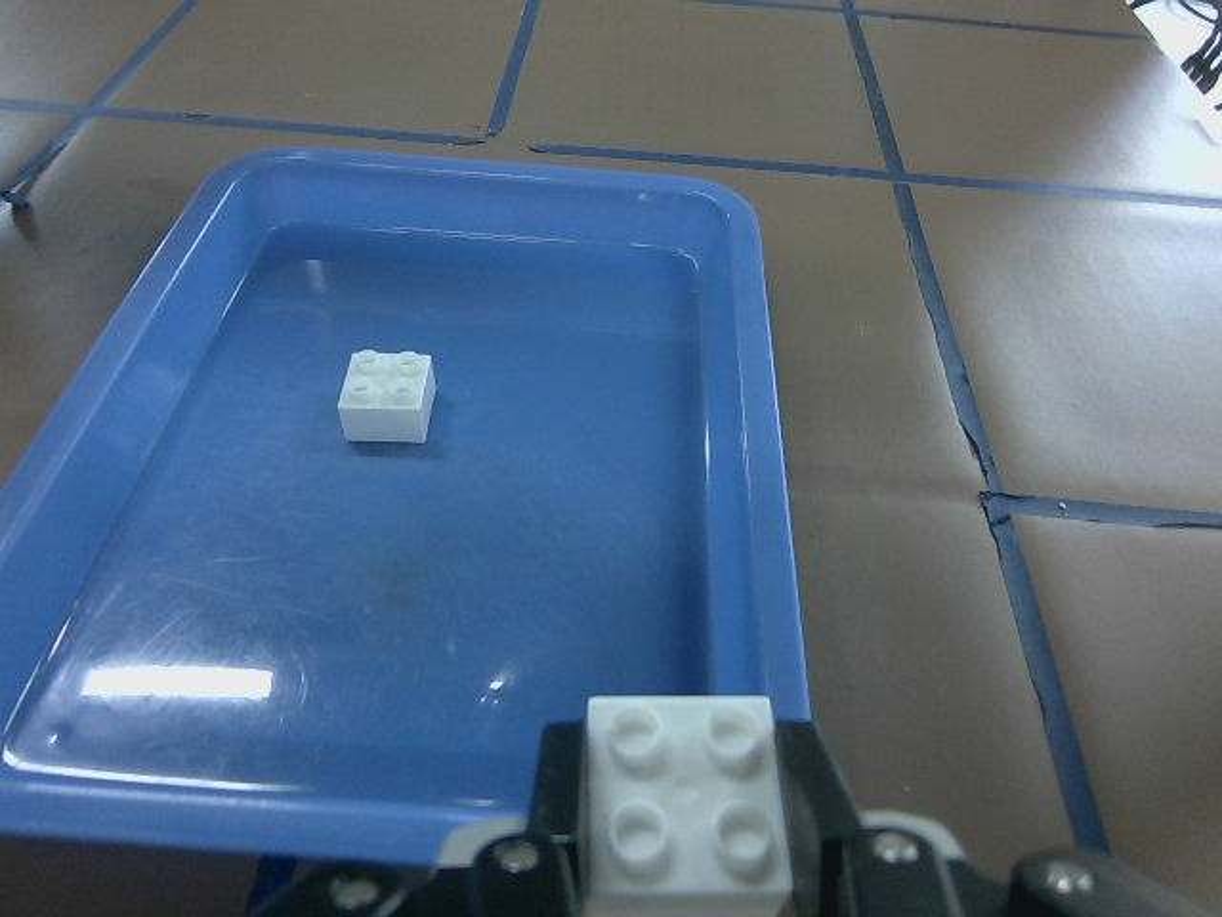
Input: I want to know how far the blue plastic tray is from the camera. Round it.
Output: roughly 30 centimetres
